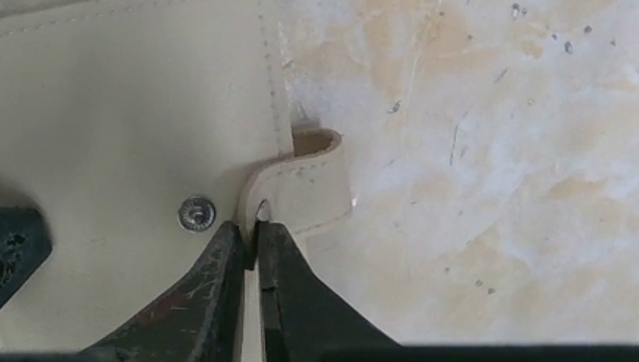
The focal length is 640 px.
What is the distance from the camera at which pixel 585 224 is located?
0.677 ft

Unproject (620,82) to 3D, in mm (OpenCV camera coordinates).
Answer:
(89, -30, 194)

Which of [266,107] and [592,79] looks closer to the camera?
[266,107]

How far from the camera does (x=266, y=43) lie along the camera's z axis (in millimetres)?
142

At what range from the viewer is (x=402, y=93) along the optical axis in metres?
0.171

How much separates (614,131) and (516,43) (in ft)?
0.153

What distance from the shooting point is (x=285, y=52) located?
15.7 cm

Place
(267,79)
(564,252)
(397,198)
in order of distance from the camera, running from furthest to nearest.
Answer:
1. (564,252)
2. (397,198)
3. (267,79)

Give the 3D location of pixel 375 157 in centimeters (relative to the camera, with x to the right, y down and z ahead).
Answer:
(1.5, -0.7, 17.5)

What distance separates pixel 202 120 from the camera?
142 mm

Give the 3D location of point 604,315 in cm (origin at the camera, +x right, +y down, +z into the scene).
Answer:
(9.5, 4.5, 22.1)

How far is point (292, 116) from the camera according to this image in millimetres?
163

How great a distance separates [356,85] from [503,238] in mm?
69

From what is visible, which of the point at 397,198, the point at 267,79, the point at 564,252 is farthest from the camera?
the point at 564,252

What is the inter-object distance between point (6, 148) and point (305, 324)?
0.267ft

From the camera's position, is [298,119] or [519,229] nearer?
[298,119]

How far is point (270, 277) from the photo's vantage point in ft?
0.356

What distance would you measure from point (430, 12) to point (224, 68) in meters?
0.060

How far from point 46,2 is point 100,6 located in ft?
0.060

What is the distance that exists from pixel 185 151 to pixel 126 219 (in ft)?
0.067

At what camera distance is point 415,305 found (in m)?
0.195

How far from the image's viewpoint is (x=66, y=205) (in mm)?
137

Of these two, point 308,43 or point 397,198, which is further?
point 397,198
